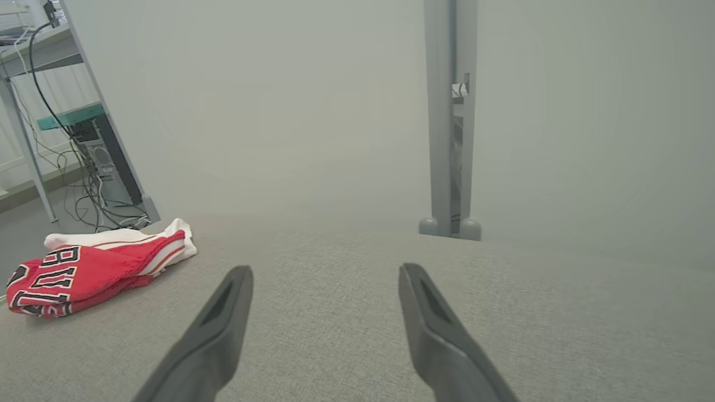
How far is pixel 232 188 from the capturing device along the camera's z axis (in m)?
0.946

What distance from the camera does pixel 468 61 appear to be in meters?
0.591

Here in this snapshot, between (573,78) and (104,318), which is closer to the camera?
(104,318)

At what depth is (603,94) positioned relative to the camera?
535 millimetres

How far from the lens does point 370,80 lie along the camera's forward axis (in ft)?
2.160

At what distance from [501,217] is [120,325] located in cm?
60.7

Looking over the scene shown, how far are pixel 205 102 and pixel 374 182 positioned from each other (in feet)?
1.483

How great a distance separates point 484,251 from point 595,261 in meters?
0.101

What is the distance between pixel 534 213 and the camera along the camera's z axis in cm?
65.1

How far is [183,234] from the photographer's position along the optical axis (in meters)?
0.440

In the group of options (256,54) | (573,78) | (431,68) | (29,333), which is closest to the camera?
(29,333)

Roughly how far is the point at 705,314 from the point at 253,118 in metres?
0.768

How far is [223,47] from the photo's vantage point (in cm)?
75.4

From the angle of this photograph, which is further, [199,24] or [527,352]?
[199,24]

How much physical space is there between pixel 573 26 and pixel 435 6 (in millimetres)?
189

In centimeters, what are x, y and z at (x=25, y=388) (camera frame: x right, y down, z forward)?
(-28.5, 16.1, 27.2)

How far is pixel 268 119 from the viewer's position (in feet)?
2.596

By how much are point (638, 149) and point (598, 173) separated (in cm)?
5.8

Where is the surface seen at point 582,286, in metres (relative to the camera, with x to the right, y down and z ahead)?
(0.193, 0.074, 0.328)

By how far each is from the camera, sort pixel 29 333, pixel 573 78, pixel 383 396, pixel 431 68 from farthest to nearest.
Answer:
pixel 431 68 → pixel 573 78 → pixel 29 333 → pixel 383 396

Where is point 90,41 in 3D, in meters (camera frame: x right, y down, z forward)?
(-0.722, -0.434, 0.919)

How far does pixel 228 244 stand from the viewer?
0.469m
